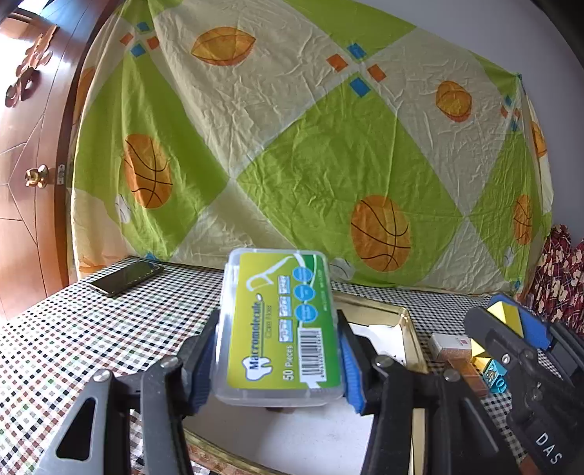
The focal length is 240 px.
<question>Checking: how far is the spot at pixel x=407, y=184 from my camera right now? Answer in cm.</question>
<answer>Around 45.9 cm</answer>
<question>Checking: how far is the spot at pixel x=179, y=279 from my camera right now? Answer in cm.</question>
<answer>Around 42.3 cm</answer>
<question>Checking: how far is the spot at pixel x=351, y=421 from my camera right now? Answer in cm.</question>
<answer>Around 16.3 cm</answer>
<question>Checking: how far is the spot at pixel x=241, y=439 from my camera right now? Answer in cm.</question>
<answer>Around 13.0 cm</answer>
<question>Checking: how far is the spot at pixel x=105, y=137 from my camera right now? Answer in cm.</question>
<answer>Around 39.7 cm</answer>
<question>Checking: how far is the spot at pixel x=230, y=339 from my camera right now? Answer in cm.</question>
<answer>Around 8.5 cm</answer>
